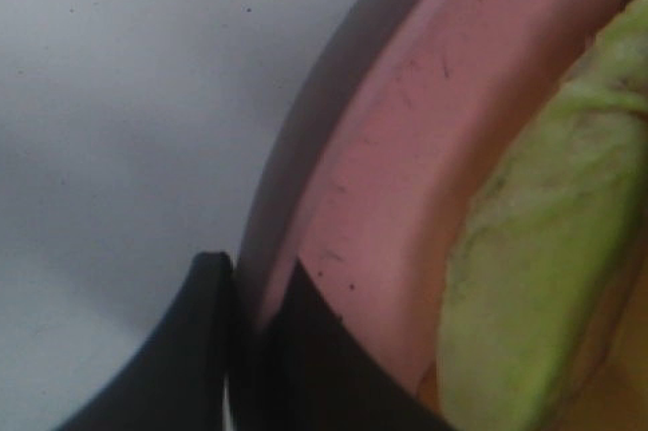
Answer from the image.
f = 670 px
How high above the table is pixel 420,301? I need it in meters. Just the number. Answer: 0.140
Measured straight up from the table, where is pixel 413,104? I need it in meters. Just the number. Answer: 0.140
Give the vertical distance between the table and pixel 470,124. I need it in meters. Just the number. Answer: 0.139
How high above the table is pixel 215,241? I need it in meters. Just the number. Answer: 0.000
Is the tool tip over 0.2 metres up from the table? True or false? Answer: False.
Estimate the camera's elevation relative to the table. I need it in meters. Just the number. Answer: 0.231
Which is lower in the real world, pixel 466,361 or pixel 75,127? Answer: pixel 75,127
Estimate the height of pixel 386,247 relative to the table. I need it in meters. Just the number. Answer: 0.140
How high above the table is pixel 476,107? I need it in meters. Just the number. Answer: 0.139
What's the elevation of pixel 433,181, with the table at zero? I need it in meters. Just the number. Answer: 0.140
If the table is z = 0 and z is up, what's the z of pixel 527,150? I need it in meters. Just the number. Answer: 0.144
